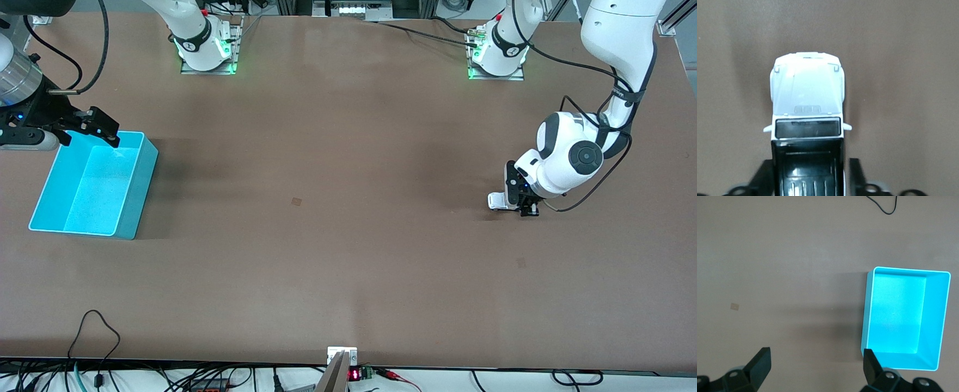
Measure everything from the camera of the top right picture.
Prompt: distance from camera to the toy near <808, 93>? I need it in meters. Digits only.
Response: 0.139

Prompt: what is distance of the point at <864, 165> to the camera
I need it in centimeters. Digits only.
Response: 18.8

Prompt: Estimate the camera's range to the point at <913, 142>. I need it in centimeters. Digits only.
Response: 18.8

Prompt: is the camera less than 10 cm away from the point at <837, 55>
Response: no

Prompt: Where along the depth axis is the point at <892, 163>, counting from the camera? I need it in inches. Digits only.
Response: 7.5

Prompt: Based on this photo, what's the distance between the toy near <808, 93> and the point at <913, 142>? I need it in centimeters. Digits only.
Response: 10.6

